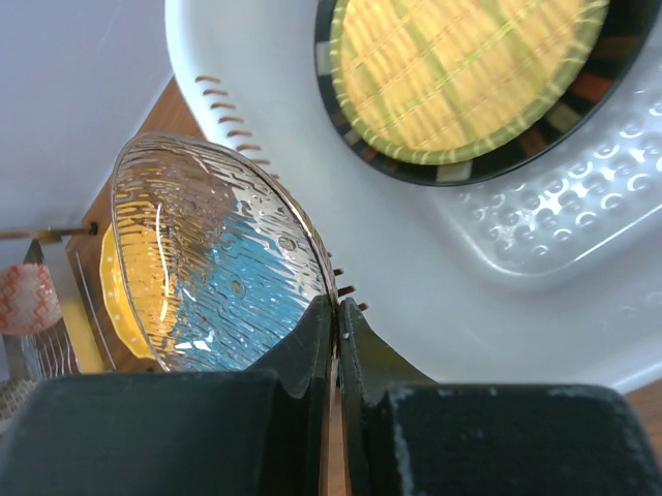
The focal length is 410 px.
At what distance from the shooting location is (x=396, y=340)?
21.9 centimetres

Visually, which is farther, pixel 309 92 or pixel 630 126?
pixel 309 92

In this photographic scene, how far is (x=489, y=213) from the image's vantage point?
0.303 m

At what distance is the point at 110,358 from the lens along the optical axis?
1.980 feet

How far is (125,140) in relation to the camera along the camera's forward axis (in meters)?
0.569

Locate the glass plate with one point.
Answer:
[213,258]

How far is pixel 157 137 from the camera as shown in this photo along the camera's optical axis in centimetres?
16.0

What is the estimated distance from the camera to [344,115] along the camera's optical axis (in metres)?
0.308

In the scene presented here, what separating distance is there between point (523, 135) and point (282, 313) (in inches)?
7.01

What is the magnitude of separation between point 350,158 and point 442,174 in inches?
2.90

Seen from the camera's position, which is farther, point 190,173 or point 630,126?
point 630,126

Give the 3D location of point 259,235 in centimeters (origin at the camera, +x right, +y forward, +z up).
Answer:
(-3.0, 15.5, 0.7)

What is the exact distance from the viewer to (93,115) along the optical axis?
506 mm

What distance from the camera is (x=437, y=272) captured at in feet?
0.984

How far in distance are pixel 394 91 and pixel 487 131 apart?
0.076 metres

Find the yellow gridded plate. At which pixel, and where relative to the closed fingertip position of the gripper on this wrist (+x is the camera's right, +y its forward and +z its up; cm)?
(465, 72), offset (8.2, 10.8, 13.4)

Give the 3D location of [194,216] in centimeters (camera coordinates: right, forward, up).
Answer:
(-6.2, 17.5, 1.6)

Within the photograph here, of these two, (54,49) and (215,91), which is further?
(54,49)

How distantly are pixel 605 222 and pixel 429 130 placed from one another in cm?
12.9
